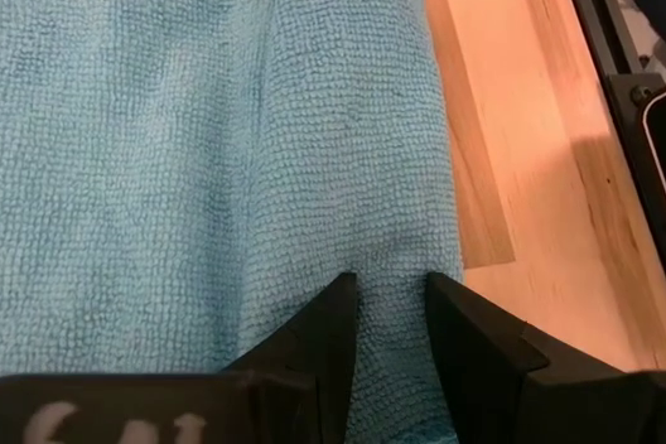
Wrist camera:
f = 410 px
### how far to the blue towel at pixel x=392, y=262 from gripper tips in each direction
0.1 cm to the right, then 0.9 cm up, then 0.0 cm forward

### Tell me the distance from the camera to the cloth at pixel x=391, y=293.
10.5 cm

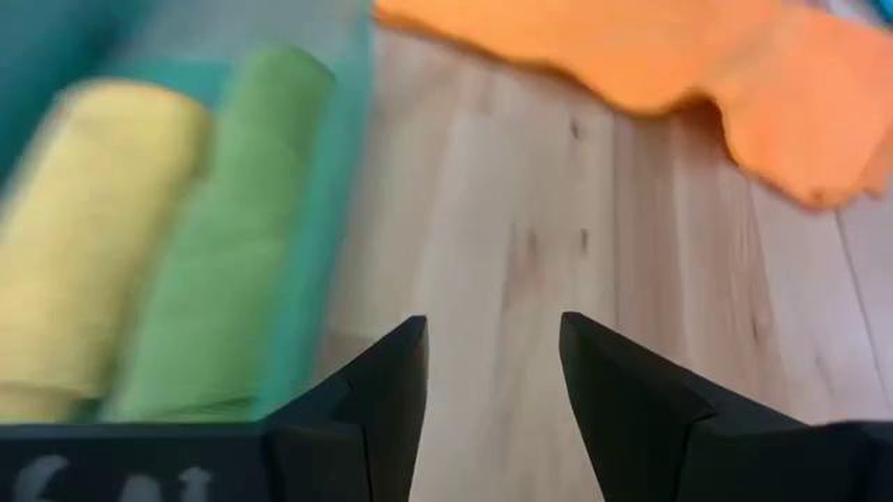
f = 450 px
### how far to the green roll at pixel x=223, y=251 from gripper tips in each direction
9.2 cm to the left, then 0.1 cm up, then 5.6 cm forward

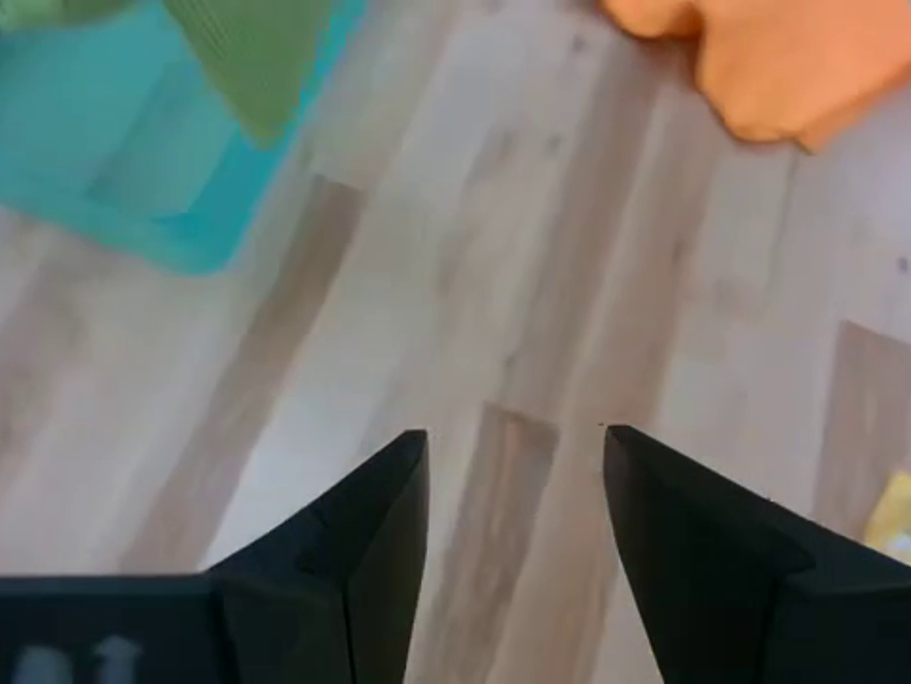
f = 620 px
### how far to the basket at pixel x=74, y=152 from gripper tips in each direction
19.9 cm to the left, then 4.4 cm up, then 21.7 cm forward

